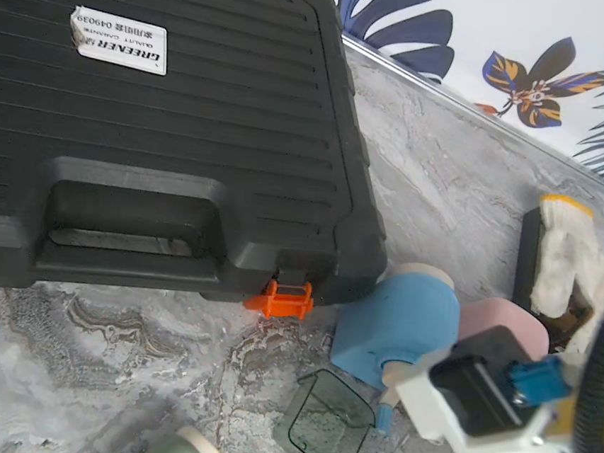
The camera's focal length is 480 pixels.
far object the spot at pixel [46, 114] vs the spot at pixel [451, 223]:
the spot at pixel [451, 223]
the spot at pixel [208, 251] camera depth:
31.3 centimeters
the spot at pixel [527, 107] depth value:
66.9 centimeters
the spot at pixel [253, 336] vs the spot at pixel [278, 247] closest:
the spot at pixel [278, 247]
